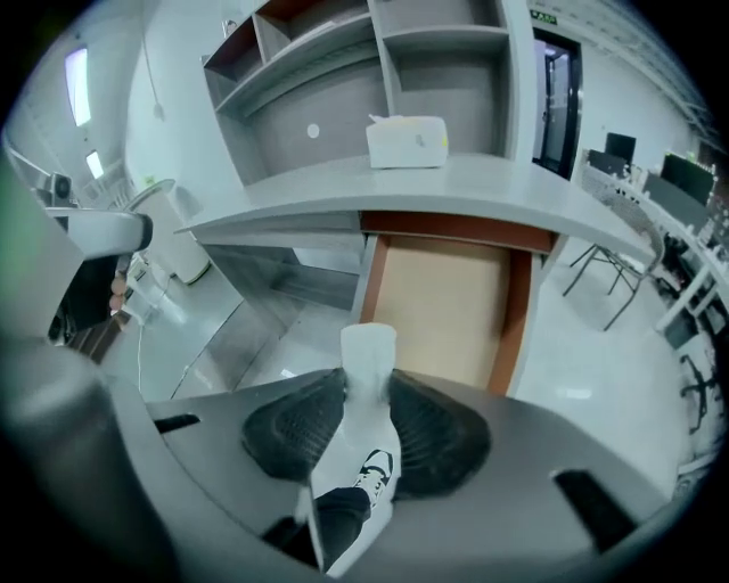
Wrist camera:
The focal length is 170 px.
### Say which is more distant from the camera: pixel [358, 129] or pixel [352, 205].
Pixel [358, 129].

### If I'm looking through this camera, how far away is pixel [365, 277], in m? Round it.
0.19 m.

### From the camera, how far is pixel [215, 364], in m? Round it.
0.60 m.

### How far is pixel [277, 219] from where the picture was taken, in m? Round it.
0.22 m.

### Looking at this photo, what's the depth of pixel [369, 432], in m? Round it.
0.11 m.

